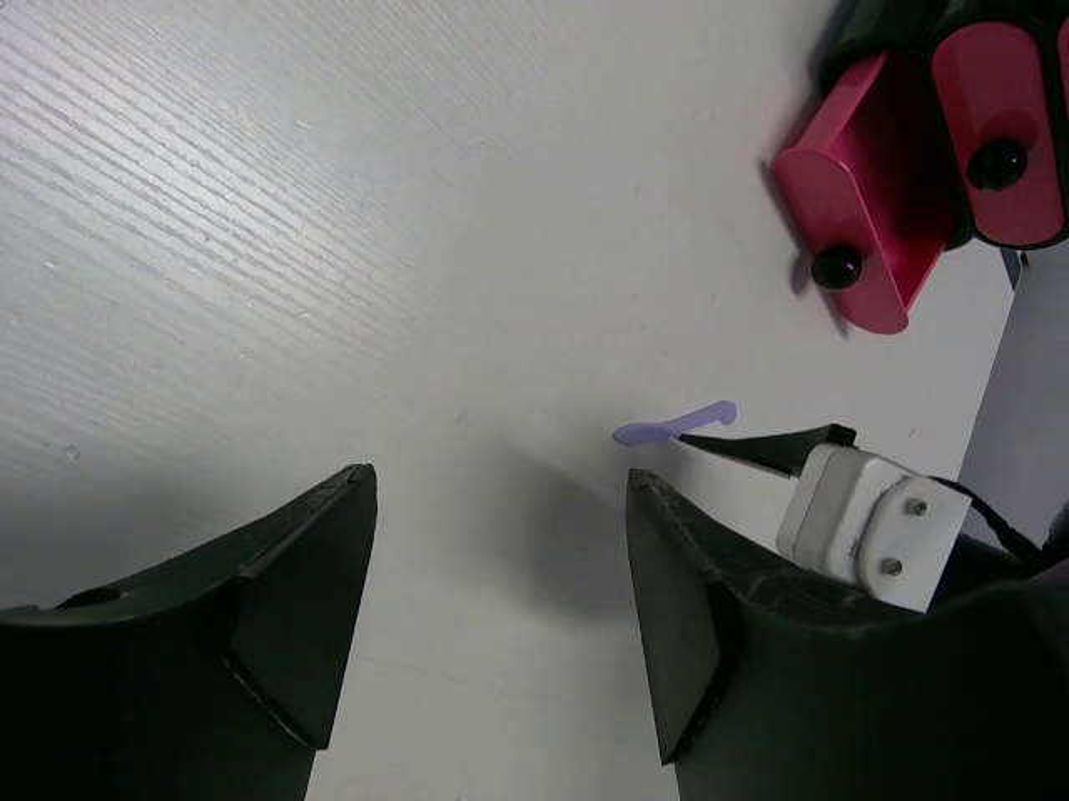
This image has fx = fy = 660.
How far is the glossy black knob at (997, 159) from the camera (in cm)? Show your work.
True size ≈ 2.9 cm
Edges: (997, 141), (997, 191)
Apparent size = 191 − 141 = 50 px
Distance = focal length × true size ÷ apparent size = 660 × 2.9 ÷ 50 = 38.3 cm
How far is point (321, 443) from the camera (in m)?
0.249
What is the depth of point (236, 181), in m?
0.217
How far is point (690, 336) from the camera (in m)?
0.382
